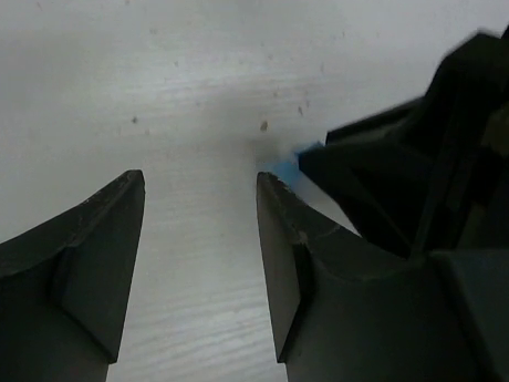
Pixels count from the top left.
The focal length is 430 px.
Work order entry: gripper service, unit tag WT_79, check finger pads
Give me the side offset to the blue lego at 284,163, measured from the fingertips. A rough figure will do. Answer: About 4cm to the right.
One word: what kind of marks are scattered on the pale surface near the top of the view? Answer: Specks
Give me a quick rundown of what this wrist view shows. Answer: Two dark gripper fingers are open over a pale, greyish surface with a few small dark specks on it. A small blue item sits near the right finger, partly hidden by a blurry black object coming in from the right. The image is dim and a bit soft, so fine detail is hard to make out.
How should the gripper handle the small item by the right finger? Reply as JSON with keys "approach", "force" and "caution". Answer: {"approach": "center the item between the two fingers before closing", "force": "light", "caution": "it is partly hidden by a dark object, so get a clearer view first"}
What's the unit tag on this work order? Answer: WT_79
